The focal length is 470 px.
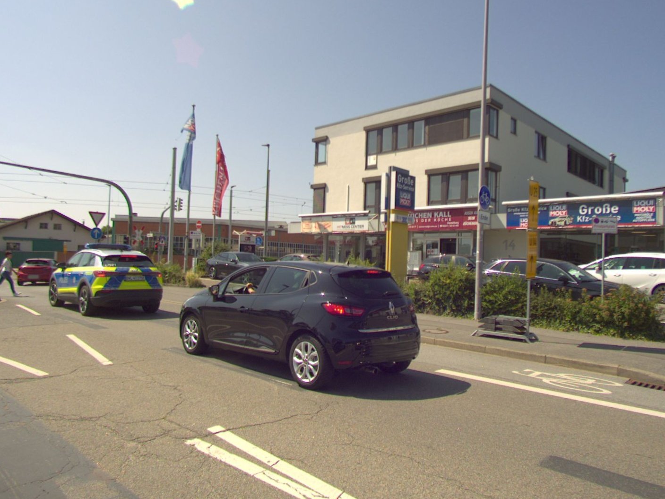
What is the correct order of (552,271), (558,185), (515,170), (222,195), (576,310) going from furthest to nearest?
(558,185) > (515,170) > (222,195) > (552,271) > (576,310)

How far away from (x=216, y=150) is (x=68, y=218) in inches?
1859

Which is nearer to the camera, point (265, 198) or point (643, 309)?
point (643, 309)

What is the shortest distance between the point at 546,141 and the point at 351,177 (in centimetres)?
1341

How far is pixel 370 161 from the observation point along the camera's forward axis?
31.9 m

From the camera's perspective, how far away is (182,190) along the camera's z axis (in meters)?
20.6

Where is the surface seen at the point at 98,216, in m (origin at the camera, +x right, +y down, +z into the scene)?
(-11.82, -1.61, 23.37)

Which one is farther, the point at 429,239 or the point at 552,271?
the point at 429,239

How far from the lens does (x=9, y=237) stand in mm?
59886

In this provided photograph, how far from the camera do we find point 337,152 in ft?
112

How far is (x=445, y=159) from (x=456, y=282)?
1733 centimetres

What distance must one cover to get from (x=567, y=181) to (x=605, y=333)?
2876cm

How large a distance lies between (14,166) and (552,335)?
28.7m

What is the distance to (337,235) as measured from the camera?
32.5 m

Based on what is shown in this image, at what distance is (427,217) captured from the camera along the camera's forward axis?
2567 cm

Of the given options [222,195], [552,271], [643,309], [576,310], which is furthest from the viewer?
[222,195]

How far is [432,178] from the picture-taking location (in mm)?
30416

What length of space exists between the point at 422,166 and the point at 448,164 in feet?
5.93

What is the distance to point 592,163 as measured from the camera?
39930mm

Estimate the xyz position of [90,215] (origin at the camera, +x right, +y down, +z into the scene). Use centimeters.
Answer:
(-1204, -163, 2310)

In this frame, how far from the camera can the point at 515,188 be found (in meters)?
28.7

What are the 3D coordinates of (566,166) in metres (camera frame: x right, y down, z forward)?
(17.31, -5.96, 35.34)

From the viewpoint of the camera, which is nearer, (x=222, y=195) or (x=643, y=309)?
(x=643, y=309)
